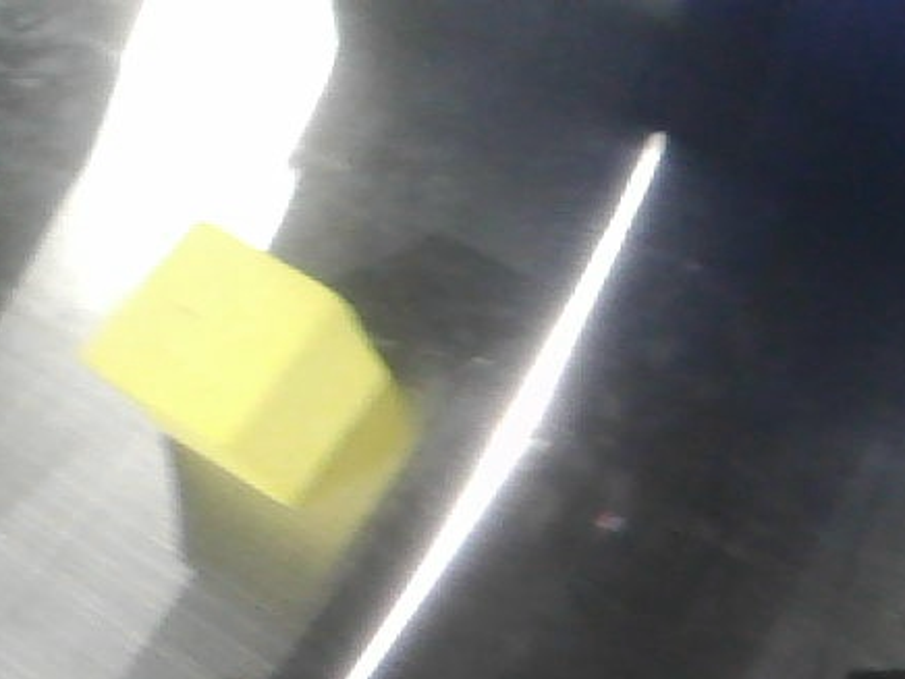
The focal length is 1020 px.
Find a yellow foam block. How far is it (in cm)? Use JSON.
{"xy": [252, 364], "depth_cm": 31.1}
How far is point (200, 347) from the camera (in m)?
0.31
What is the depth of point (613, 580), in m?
0.35
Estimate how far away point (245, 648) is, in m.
0.34
